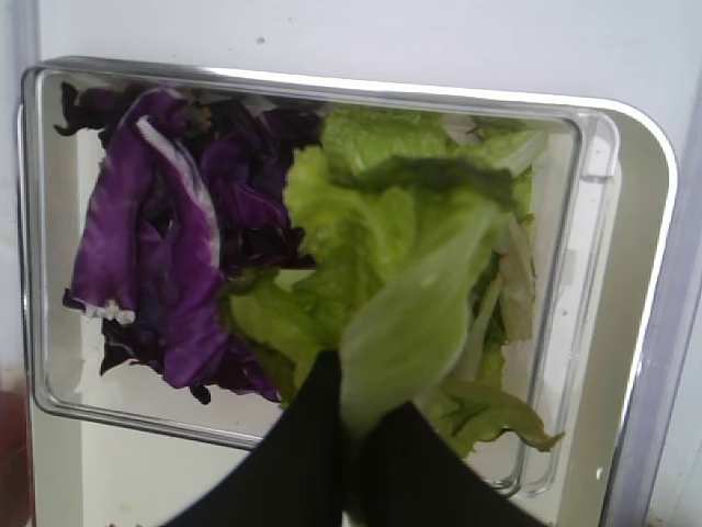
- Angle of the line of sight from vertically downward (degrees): 16 degrees
